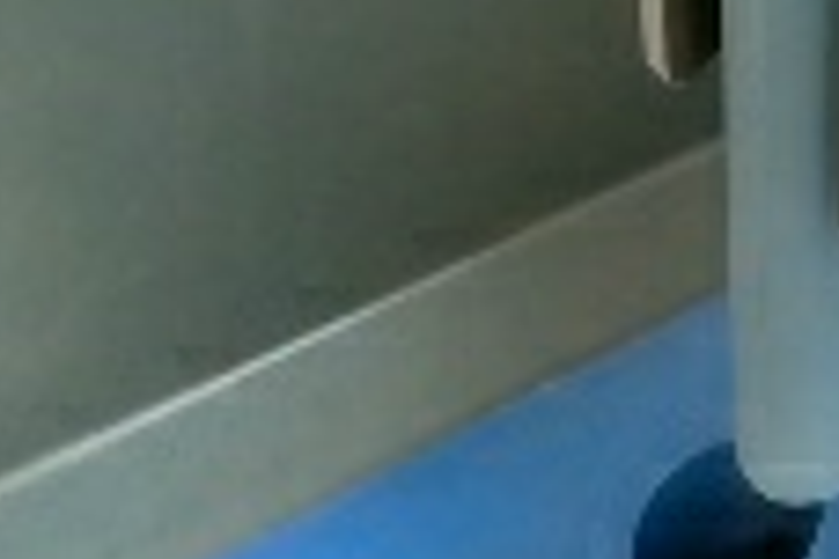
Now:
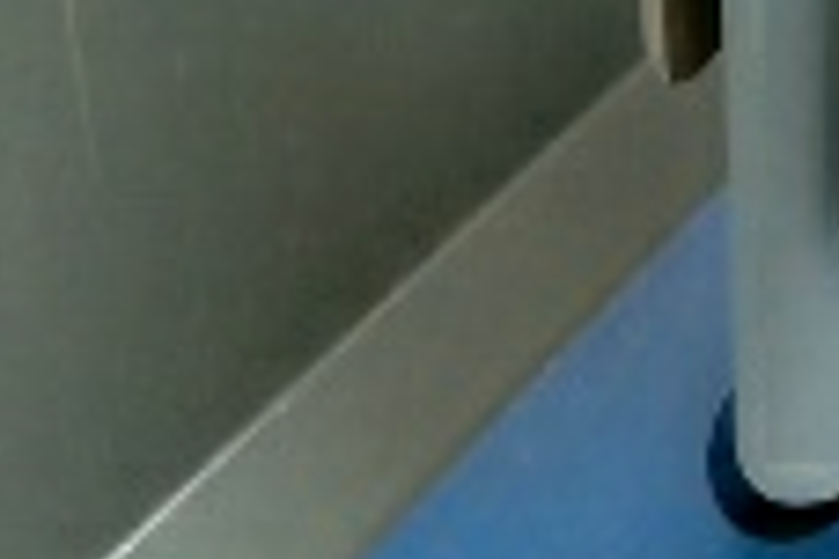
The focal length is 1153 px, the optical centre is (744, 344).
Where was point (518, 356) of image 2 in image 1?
[563, 348]
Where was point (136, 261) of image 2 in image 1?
[273, 166]
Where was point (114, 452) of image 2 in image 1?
[231, 303]
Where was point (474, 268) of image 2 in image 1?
[551, 257]
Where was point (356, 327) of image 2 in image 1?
[444, 270]
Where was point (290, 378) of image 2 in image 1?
[382, 292]
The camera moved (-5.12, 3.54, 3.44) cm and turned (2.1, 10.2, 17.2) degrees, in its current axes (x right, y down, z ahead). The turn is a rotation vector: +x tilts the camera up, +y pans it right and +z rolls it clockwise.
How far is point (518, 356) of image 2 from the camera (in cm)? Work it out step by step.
In image 1: (563, 348)
Lens distortion: small
Corrected for the turn = (563, 348) rotated by (-2.1, -10.2, -17.2) degrees = (363, 478)
Shift in x = 363 - 518 = -155 px
Pixels from centre = 363 - 744 = -381 px
Depth = (focal length * move right - pixels from centre * move ahead) / shift = (1153 * (-5.12) - (-381) * 3.44) / (-155) = (-5903.36 - (-1310.64)) / (-155) = -4592.72 / (-155) = 29.6 cm
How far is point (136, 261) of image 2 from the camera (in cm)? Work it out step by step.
In image 1: (273, 166)
Lens distortion: small, but non-square pixels can throw off triangulation
Estimated depth ~ 25.0 cm
